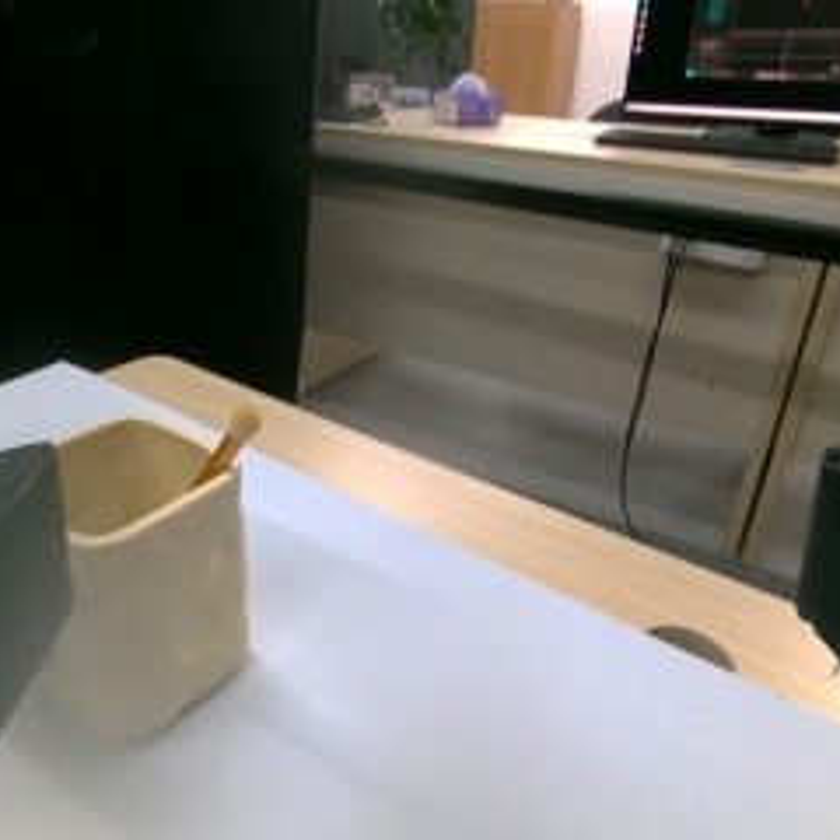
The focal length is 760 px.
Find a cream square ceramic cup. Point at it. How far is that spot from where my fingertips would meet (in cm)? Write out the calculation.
Where the fingertips would meet: pixel (423, 477), depth ~ 11.2 cm
Cream square ceramic cup: pixel (155, 635), depth ~ 29.9 cm
Ahead = object depth - fingertip depth = 29.9 - 11.2 = 18.7 cm
Right of the fingertips ~ -9.0 cm
Down from the fingertips ~ 7.6 cm
Total distance = sqrt(ahead**2 + right**2 + down**2) = sqrt(18.7**2 + (-9.0)**2 + 7.6**2) = 22.1 cm
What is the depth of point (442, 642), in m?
0.380
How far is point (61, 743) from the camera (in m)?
0.322
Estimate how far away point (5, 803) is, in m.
0.297
